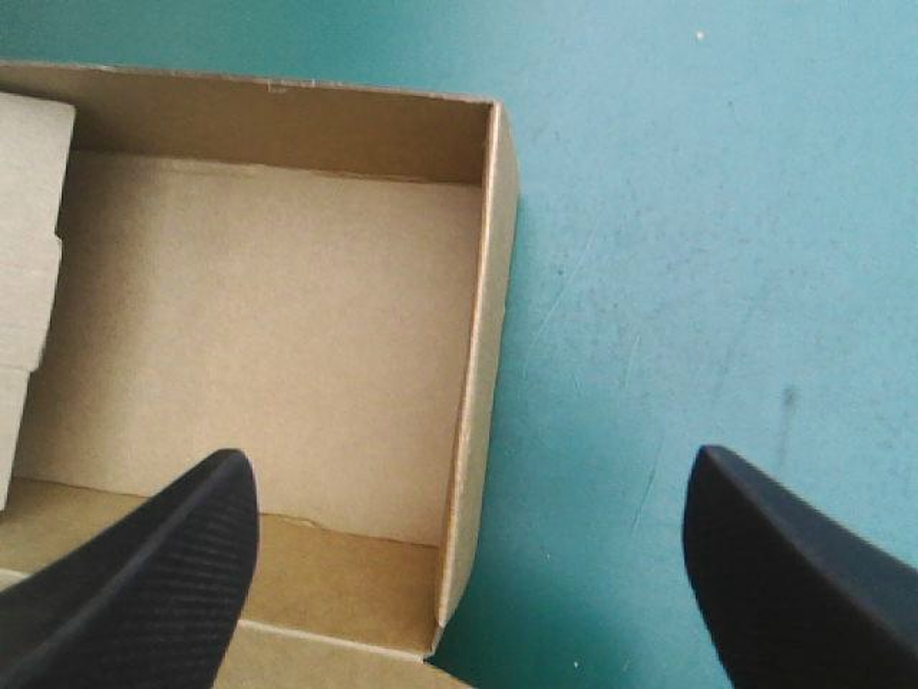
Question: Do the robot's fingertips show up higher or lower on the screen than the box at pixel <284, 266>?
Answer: Lower.

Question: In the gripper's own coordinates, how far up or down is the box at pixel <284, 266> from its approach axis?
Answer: 3.4 centimetres down.

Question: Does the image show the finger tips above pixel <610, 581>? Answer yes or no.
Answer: Yes.

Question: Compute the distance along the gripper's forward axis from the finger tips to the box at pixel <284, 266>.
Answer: About 24.6 centimetres.

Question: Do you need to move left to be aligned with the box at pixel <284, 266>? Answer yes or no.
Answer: Yes.

